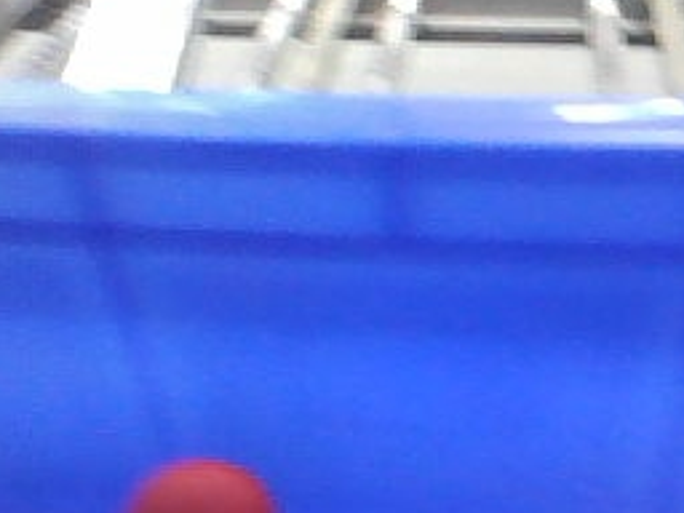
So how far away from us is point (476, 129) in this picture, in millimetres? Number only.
262
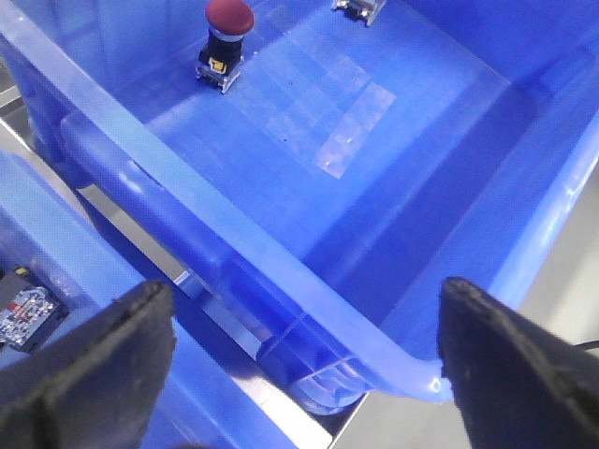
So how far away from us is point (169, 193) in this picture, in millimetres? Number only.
197
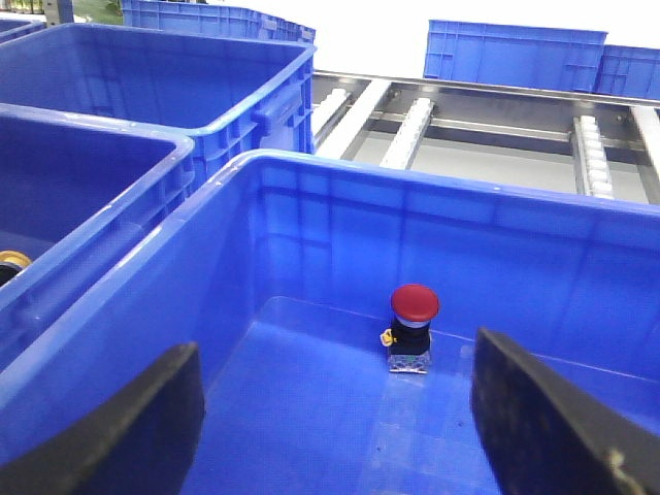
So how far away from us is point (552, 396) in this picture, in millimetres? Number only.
85
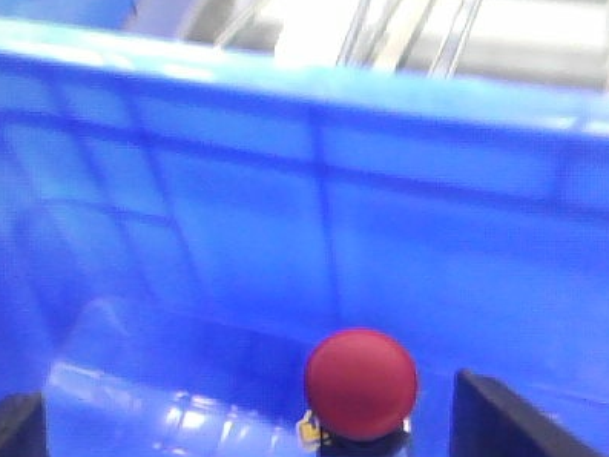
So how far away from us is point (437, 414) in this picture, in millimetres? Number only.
315
